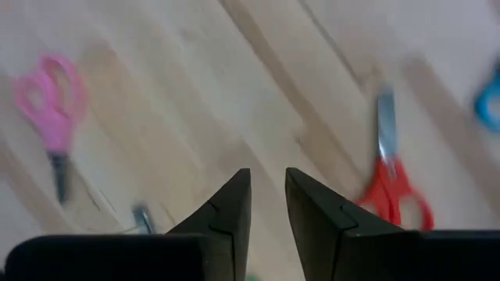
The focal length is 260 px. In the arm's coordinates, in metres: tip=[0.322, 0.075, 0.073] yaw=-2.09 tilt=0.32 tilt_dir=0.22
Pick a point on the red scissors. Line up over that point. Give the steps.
Red scissors: pixel (391, 188)
Going straight down, the gripper lands at: (287, 150)
Gap right in the picture ≈ 0.074 m
Gap up in the picture ≈ -0.025 m
Picture right, in the arm's axes = (cos(yaw), sin(yaw)) = (cos(-2.09), sin(-2.09)) = (-0.496, -0.868)
Picture up, in the arm's axes = (-sin(yaw), cos(yaw)) = (0.868, -0.496)
Move = gap right * picture right + gap up * picture up = 0.074 * (-0.496, -0.868) + (-0.025) * (0.868, -0.496) = (-0.058, -0.052) m
Goal = tip + move = (0.322, 0.075) + (-0.058, -0.052) = (0.264, 0.023) m
Distance to move = sqrt((-0.058)^2 + (-0.052)^2) = 0.078 m
Lined up before moving (within 0.02 m)? 0.078 >= 0.02, so no
